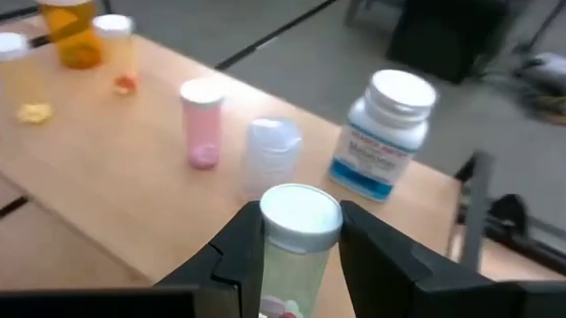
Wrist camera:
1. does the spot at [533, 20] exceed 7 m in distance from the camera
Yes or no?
no
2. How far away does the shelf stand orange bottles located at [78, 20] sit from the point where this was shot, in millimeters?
276
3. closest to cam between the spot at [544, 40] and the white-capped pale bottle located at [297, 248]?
white-capped pale bottle located at [297, 248]
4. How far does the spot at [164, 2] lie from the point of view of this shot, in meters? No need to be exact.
2.76
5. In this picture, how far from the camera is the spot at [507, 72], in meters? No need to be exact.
2.65
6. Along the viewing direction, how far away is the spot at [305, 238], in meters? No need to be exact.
0.09
